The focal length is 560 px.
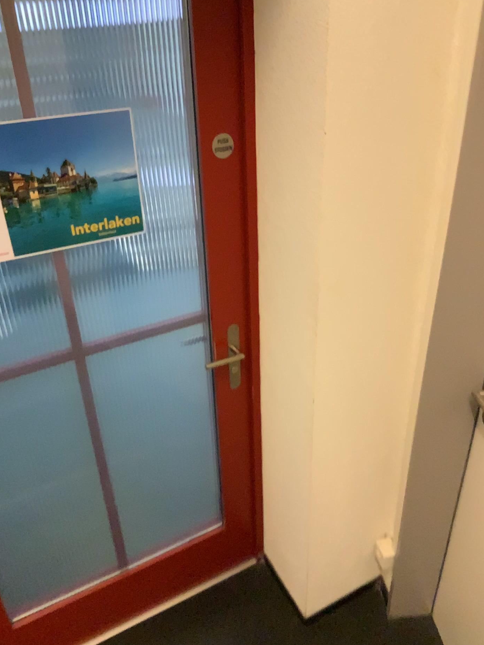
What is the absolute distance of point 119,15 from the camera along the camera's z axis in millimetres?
1194

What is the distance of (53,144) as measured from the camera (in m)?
1.22

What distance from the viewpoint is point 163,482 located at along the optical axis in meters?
1.84

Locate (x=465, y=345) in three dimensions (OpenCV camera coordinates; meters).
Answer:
(0.56, 0.06, 1.41)

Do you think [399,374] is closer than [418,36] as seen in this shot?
No

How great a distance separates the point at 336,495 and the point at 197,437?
48cm

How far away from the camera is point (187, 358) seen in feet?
5.55

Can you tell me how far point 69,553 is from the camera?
2.30 meters

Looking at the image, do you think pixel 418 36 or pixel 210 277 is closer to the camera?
pixel 418 36

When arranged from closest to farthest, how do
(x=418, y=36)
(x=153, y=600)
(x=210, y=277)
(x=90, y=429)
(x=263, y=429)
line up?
(x=418, y=36) → (x=210, y=277) → (x=90, y=429) → (x=263, y=429) → (x=153, y=600)

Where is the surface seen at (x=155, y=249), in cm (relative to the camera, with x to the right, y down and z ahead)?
(-42, -36, 277)

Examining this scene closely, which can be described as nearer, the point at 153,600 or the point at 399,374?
the point at 399,374

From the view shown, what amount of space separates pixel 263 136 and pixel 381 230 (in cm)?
37

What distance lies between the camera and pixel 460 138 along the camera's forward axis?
116 cm

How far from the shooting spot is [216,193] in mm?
1440

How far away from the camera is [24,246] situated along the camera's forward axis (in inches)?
50.4

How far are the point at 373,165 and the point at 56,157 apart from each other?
2.29 feet

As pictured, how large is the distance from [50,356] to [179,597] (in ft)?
3.62

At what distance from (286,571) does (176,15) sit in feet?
5.78

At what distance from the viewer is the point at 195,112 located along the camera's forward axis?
52.4 inches

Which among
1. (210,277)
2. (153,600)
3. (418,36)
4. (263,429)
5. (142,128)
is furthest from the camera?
(153,600)

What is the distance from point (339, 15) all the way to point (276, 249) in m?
0.56

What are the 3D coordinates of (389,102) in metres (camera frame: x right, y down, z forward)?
(0.31, -0.47, 1.18)
